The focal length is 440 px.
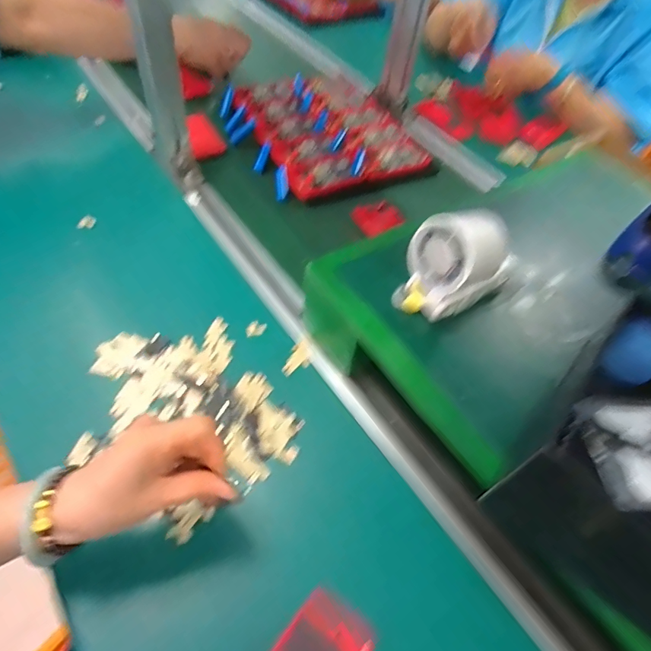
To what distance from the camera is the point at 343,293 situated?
0.46 metres

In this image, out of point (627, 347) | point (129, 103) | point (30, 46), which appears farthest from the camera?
point (129, 103)

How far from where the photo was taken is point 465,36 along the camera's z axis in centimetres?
81.5

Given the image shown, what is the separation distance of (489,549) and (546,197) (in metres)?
0.41

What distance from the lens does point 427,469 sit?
0.46 meters

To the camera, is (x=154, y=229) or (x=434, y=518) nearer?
(x=434, y=518)

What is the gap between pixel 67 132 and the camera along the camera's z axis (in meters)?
0.73

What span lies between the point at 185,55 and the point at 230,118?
0.14 metres

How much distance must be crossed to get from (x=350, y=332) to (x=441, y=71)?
820 millimetres

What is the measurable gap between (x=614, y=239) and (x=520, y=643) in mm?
426

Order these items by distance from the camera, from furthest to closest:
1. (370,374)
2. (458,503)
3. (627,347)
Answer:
(370,374)
(458,503)
(627,347)

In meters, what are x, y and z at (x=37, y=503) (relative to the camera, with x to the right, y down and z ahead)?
(-0.183, 0.113, 0.281)

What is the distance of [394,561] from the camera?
421mm

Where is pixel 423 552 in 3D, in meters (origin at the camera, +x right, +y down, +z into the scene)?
(0.093, 0.215, 0.420)

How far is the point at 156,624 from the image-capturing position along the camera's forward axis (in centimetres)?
38.8

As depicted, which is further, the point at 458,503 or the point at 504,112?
the point at 504,112

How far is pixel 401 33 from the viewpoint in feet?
2.49

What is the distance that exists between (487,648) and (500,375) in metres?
0.23

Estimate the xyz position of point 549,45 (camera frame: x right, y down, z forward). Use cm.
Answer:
(44.3, -55.4, 87.5)

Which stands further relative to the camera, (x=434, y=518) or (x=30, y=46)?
(x=30, y=46)

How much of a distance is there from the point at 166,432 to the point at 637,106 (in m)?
1.00

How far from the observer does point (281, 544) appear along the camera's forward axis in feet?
1.42

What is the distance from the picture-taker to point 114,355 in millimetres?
488
